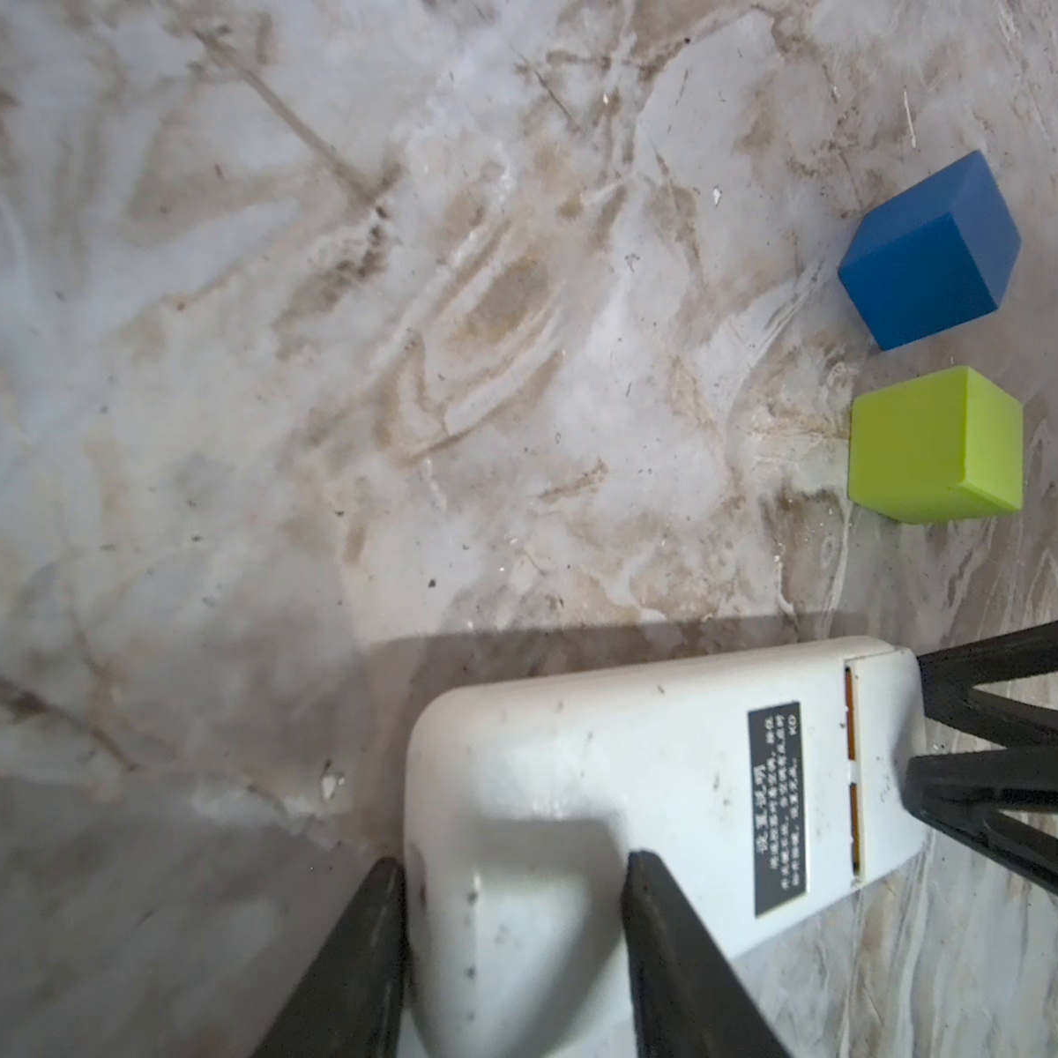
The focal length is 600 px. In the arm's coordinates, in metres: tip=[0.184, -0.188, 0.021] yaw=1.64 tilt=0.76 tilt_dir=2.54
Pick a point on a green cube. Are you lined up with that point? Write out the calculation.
Green cube: at (940, 428)
Spot straight below the gripper: (508, 900)
Error right in the image ≈ 0.119 m
Error up in the image ≈ 0.086 m
Image right, in the arm's axes = (cos(yaw), sin(yaw)) = (cos(1.64), sin(1.64)) = (-0.069, 0.998)
Image up, in the arm's axes = (-sin(yaw), cos(yaw)) = (-0.998, -0.069)
Move = error right * image right + error up * image up = 0.119 * (-0.069, 0.998) + 0.086 * (-0.998, -0.069) = (-0.094, 0.113) m
New position = tip + move = (0.184, -0.188) + (-0.094, 0.113) = (0.090, -0.075) m
Distance to move = sqrt((-0.094)^2 + 0.113^2) = 0.147 m
Lined up (within 0.02 m)? 0.147 >= 0.02, so no
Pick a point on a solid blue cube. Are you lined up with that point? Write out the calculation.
Solid blue cube: at (934, 251)
Spot straight below the gripper: (508, 900)
Error right in the image ≈ 0.121 m
Error up in the image ≈ 0.131 m
Image right, in the arm's axes = (cos(yaw), sin(yaw)) = (cos(1.64), sin(1.64)) = (-0.069, 0.998)
Image up, in the arm's axes = (-sin(yaw), cos(yaw)) = (-0.998, -0.069)
Move = error right * image right + error up * image up = 0.121 * (-0.069, 0.998) + 0.131 * (-0.998, -0.069) = (-0.139, 0.112) m
New position = tip + move = (0.184, -0.188) + (-0.139, 0.112) = (0.045, -0.076) m
Distance to move = sqrt((-0.139)^2 + 0.112^2) = 0.179 m
Lined up (within 0.02 m)? 0.179 >= 0.02, so no
